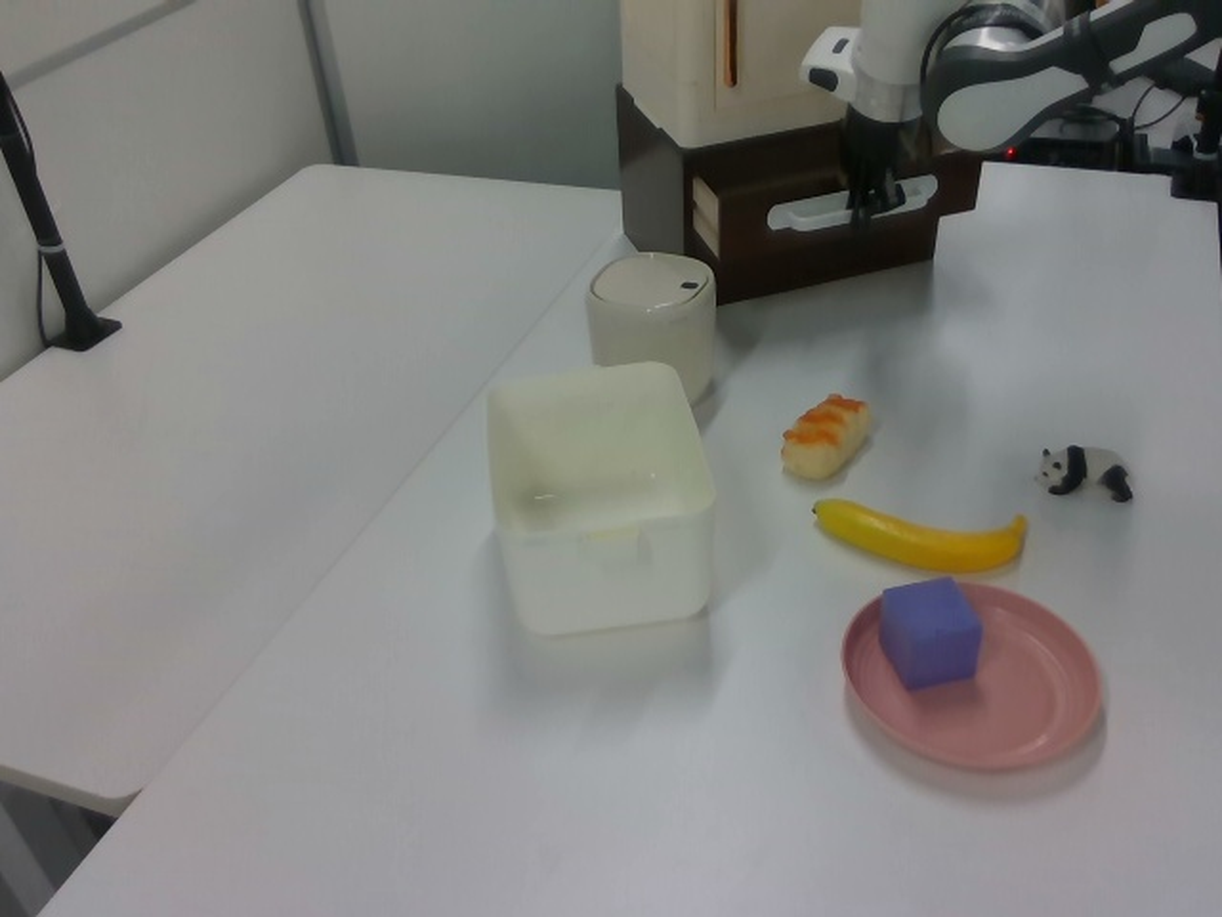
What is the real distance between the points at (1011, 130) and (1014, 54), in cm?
6.3
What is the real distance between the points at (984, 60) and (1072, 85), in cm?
7.3
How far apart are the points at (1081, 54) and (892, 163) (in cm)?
28.1
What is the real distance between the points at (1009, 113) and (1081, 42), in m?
0.078
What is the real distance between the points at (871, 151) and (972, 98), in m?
0.208
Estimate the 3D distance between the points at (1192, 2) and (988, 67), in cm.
15.3
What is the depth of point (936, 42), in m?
1.053
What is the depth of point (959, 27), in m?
1.011
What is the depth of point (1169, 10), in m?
0.877
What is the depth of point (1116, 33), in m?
0.901
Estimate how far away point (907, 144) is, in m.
1.175
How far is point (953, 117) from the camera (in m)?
0.989
